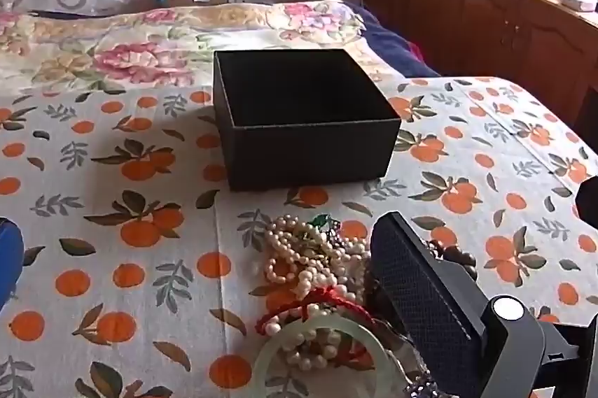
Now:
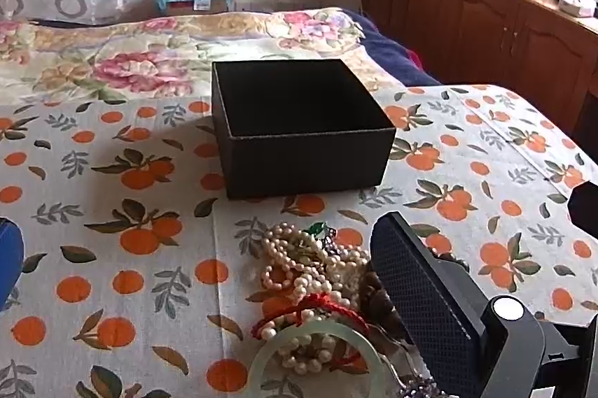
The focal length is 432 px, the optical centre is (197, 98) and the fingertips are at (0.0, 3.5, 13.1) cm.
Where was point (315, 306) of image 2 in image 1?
[320, 300]
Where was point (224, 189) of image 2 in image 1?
[226, 180]
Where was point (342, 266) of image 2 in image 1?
[347, 259]
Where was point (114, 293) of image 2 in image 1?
[114, 287]
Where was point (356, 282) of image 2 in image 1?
[362, 276]
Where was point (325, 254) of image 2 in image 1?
[330, 247]
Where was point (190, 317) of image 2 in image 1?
[192, 311]
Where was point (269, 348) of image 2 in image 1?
[274, 344]
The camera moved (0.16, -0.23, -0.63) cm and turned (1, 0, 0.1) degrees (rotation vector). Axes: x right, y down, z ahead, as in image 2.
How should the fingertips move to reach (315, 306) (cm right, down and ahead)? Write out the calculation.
Match in image 1: (320, 300)
Lens distortion: too large to triangulate
Depth by eye ≈ 18.0 cm
Right of the camera ≈ 5.5 cm
Down from the camera ≈ 9.8 cm
Offset = (right, down, depth) − fingertips = (5.5, 9.8, 18.0) − (0.0, 3.5, 13.1) = (5.5, 6.3, 4.9) cm
Between the fingers? no
